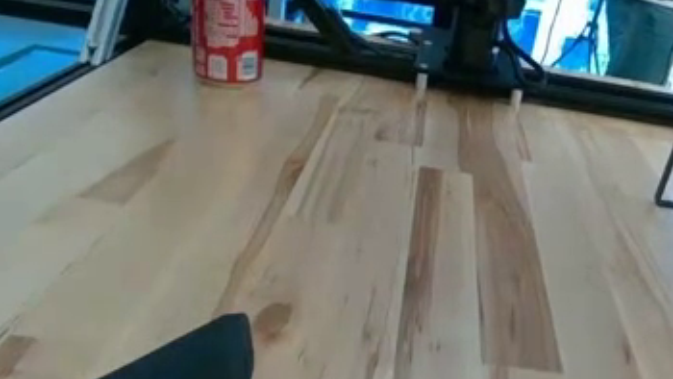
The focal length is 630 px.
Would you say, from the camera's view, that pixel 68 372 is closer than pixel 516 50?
Yes

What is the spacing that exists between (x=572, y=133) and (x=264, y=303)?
423mm

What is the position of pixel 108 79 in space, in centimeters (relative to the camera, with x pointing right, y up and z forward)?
(-20.6, 9.9, 62.5)

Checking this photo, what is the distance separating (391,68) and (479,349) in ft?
1.50

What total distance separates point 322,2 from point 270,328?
0.47 m

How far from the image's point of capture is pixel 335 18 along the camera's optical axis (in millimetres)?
715

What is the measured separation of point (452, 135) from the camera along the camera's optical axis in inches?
23.25

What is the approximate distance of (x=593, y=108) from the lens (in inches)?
27.44

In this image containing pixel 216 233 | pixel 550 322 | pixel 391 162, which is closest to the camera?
pixel 550 322

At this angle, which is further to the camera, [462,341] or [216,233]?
[216,233]

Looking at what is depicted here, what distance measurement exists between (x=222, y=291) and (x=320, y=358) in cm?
7.4

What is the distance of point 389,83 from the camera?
0.70 m

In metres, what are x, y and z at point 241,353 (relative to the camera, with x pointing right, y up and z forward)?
(-0.015, -0.026, 0.101)

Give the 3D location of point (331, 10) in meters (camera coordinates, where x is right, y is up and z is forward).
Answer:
(-0.002, 0.196, 0.714)

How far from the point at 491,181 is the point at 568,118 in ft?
0.74

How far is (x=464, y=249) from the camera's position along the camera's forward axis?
41.0cm

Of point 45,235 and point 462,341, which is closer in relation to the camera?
point 462,341

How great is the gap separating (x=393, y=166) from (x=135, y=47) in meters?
0.35

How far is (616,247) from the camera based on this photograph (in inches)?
16.89

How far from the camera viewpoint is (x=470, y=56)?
2.314ft

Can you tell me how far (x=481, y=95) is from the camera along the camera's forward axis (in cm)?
70.8

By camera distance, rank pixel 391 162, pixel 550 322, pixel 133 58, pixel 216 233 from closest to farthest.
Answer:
pixel 550 322
pixel 216 233
pixel 391 162
pixel 133 58

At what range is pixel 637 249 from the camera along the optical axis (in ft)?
1.41
